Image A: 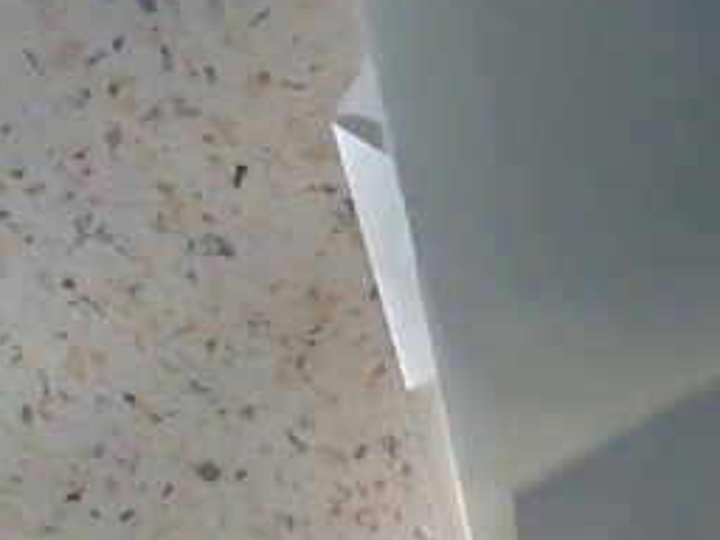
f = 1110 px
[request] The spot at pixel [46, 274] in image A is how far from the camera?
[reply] That's 18.4 centimeters.
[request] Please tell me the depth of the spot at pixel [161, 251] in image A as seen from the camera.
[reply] Somewhere near 18.1 centimeters.
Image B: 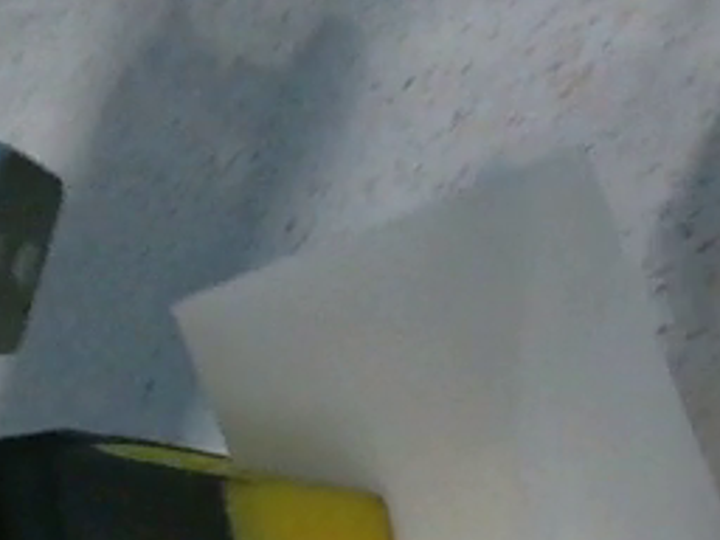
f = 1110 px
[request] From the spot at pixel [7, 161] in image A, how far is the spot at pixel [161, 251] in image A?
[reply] Straight line: 2.7 centimeters.
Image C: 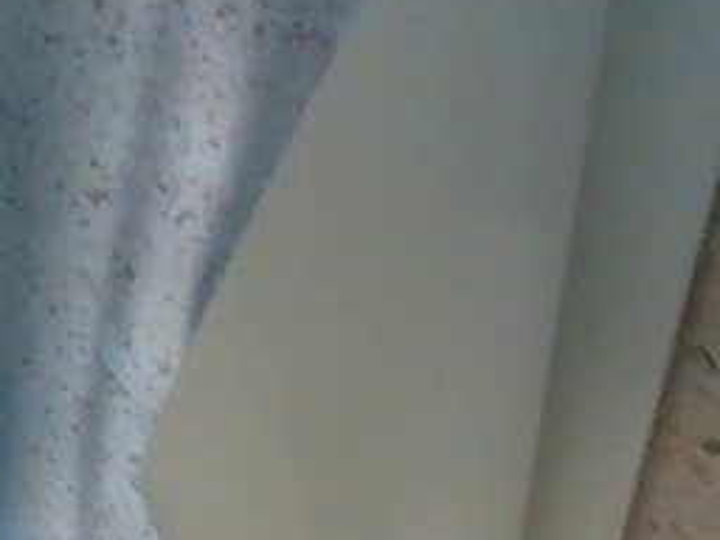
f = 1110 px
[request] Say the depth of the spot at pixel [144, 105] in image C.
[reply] The camera is 22.6 centimeters from the spot at pixel [144, 105] in image C.
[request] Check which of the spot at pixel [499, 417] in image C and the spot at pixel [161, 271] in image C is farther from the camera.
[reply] The spot at pixel [161, 271] in image C is further away.
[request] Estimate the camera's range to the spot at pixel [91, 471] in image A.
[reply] The depth is 18.6 centimeters.
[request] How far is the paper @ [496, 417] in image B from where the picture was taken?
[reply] The paper @ [496, 417] in image B sits about 23.6 centimeters away.
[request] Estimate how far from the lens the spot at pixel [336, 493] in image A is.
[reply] The camera is 18.1 centimeters from the spot at pixel [336, 493] in image A.
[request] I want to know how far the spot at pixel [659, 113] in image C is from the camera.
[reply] The camera is 13.6 centimeters from the spot at pixel [659, 113] in image C.
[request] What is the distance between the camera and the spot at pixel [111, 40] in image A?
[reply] Approximately 18.0 centimeters.
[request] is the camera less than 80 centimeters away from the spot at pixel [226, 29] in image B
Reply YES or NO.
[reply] YES.
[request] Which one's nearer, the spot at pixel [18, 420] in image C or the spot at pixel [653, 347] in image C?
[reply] The spot at pixel [653, 347] in image C.
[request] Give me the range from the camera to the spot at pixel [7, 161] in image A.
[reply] 18.3 centimeters from the camera.
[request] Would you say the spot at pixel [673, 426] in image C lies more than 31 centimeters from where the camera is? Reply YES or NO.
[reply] NO.
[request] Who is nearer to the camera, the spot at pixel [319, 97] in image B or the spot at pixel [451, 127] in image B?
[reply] The spot at pixel [451, 127] in image B sits closer.
